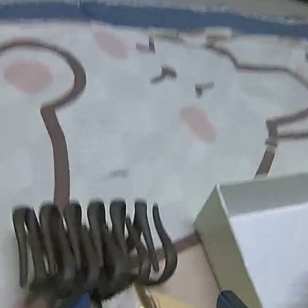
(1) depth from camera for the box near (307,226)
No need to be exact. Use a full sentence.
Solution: The box near (307,226) sits 32 cm from the camera.
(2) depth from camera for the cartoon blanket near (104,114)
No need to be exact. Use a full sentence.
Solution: The cartoon blanket near (104,114) sits 34 cm from the camera.
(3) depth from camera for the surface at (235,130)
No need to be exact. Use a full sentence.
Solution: The surface at (235,130) sits 38 cm from the camera.
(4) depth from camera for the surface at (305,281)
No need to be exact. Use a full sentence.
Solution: The surface at (305,281) sits 28 cm from the camera.
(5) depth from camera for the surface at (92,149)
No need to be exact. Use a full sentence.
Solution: The surface at (92,149) sits 31 cm from the camera.
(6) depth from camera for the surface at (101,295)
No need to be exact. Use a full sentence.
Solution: The surface at (101,295) sits 21 cm from the camera.
